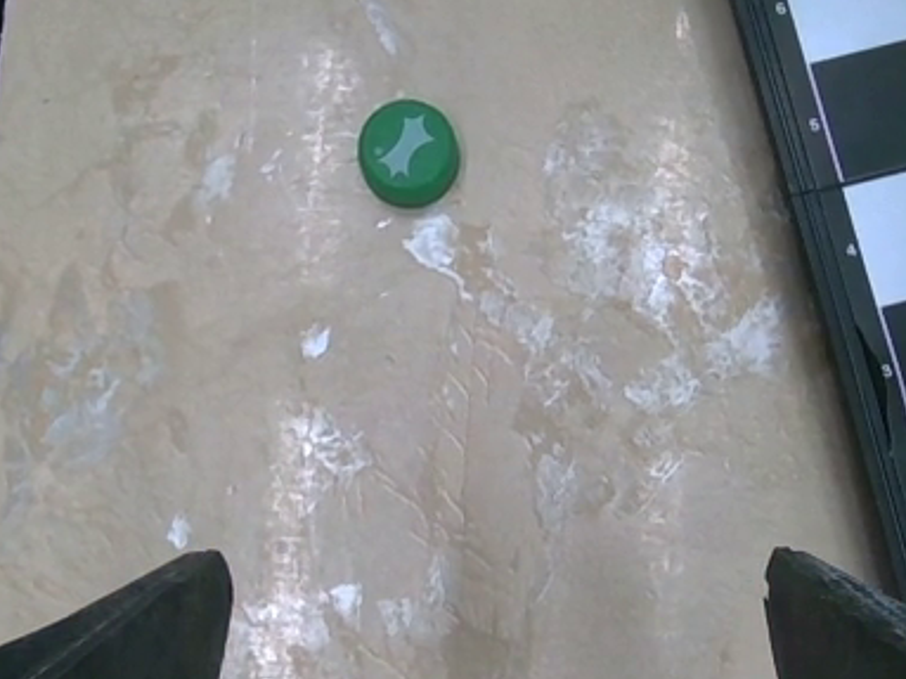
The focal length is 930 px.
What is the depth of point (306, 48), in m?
0.286
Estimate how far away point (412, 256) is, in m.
0.282
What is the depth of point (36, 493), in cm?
27.9
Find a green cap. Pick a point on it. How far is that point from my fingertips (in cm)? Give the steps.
Where the fingertips would meet: at (494, 573), depth: about 14.9 cm
Green cap: at (408, 145), depth: about 27.1 cm
Forward = object depth - fingertip depth = 27.1 - 14.9 = 12.2 cm
Right of the fingertips: about -2.6 cm
Down from the fingertips: about -11.0 cm
Distance = sqrt(forward^2 + right^2 + down^2) = sqrt(12.2^2 + (-2.6)^2 + (-11.0)^2) = 16.6 cm
